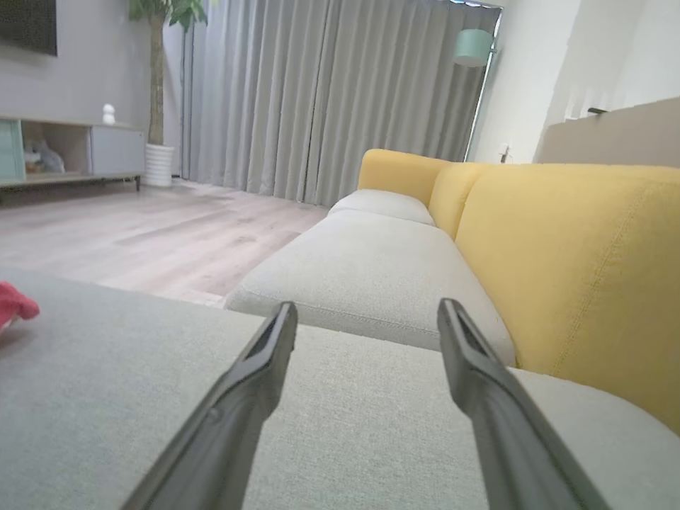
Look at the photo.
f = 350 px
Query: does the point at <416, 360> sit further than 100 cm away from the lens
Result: no
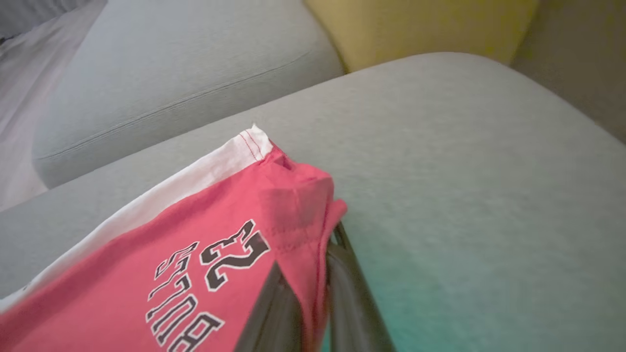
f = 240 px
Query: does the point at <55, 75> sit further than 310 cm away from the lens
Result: no
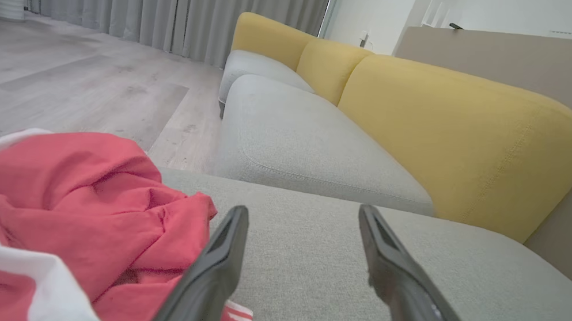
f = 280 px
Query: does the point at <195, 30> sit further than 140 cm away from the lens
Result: yes
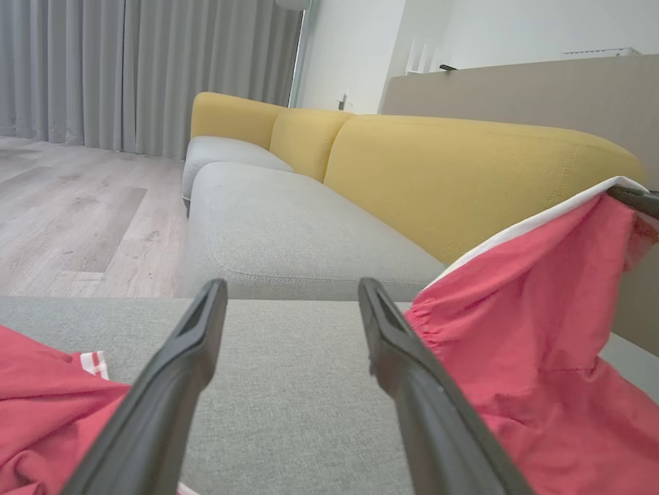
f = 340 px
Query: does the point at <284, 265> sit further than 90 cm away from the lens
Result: no
